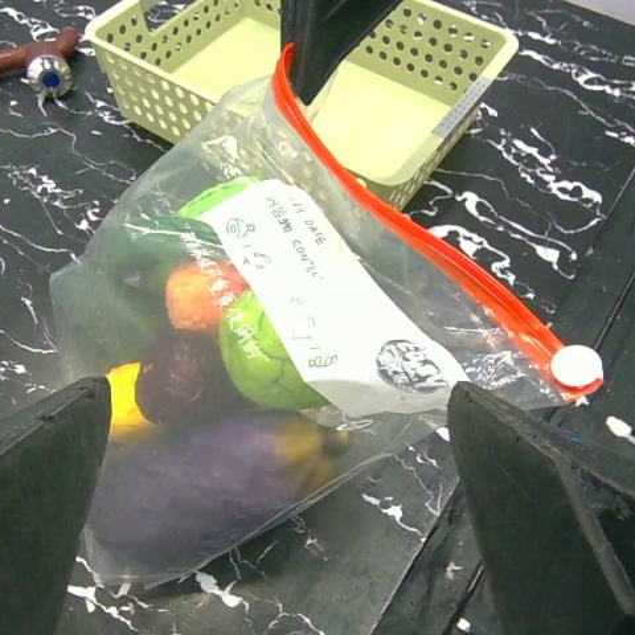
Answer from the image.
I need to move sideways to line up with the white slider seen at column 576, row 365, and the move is 100 millimetres right.
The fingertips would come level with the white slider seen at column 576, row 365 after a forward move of 29 millimetres.
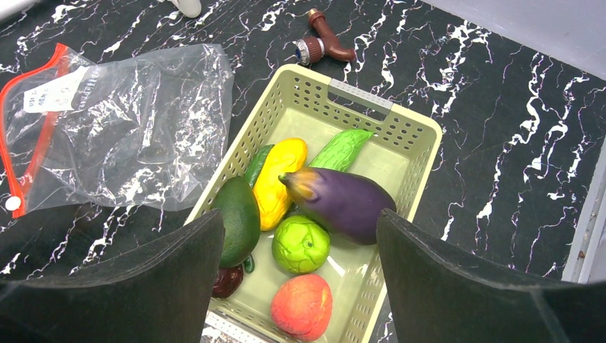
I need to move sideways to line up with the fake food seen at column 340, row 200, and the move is 40 millimetres right.
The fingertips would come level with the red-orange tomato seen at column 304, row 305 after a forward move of 18 millimetres.
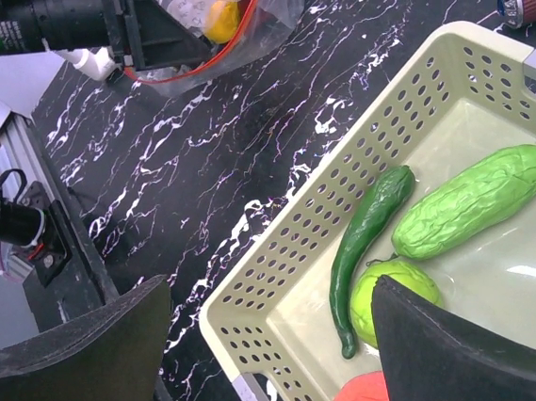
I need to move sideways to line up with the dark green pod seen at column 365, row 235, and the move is 77 millimetres right.
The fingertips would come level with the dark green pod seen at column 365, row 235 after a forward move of 127 millimetres.
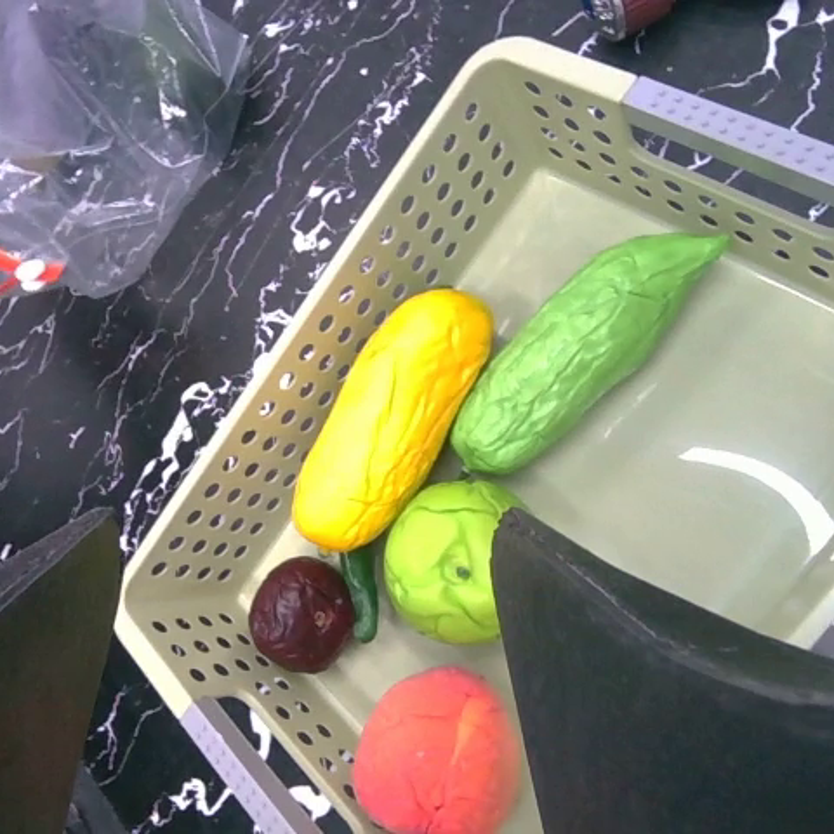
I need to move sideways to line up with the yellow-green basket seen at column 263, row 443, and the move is 19 millimetres left.
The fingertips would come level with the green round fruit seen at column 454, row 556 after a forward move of 59 millimetres.
